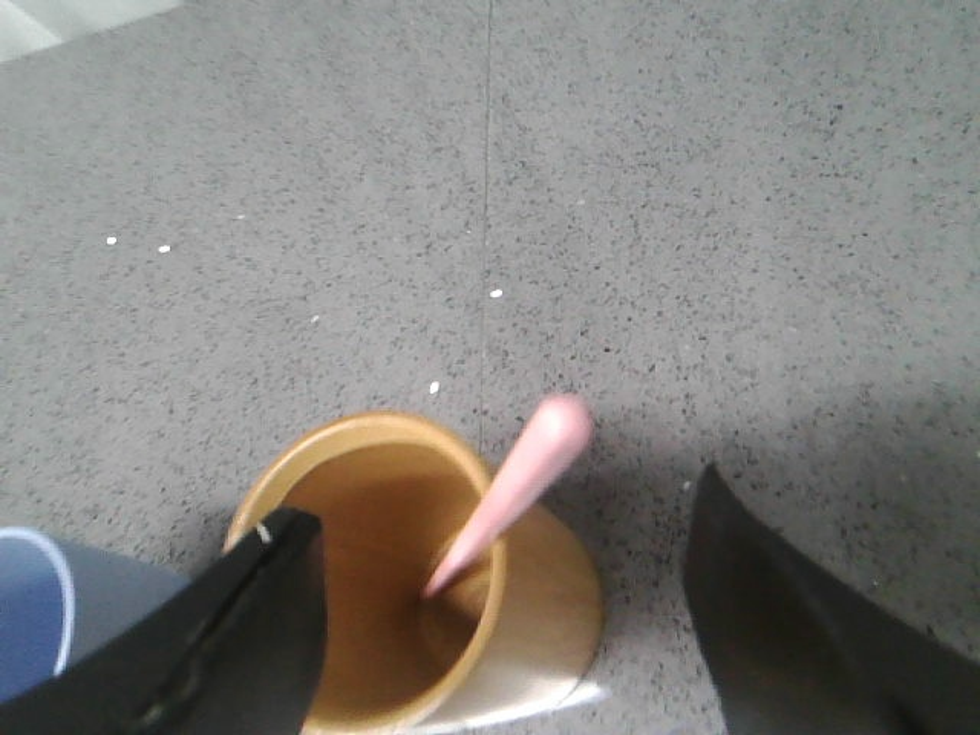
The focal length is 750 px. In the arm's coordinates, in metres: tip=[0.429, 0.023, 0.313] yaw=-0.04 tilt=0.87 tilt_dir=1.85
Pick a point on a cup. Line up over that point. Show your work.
Cup: at (498, 650)
Going straight down, the gripper lands at: (688, 651)
Error right in the picture ≈ -0.029 m
Error up in the picture ≈ -0.007 m
Picture right, in the arm's axes = (cos(yaw), sin(yaw)) = (cos(-0.04), sin(-0.04)) = (0.999, -0.040)
Picture up, in the arm's axes = (-sin(yaw), cos(yaw)) = (0.040, 0.999)
Move = error right · picture right + error up · picture up = -0.029 · (0.999, -0.040) + (-0.007) · (0.040, 0.999) = (-0.029, -0.006) m
New position = tip + move = (0.429, 0.023) + (-0.029, -0.006) = (0.400, 0.017) m
Length of the move = √((-0.029)² + (-0.006)²) = 0.030 m
Lined up already (within 0.02 m)? 0.030 ≥ 0.02, so no
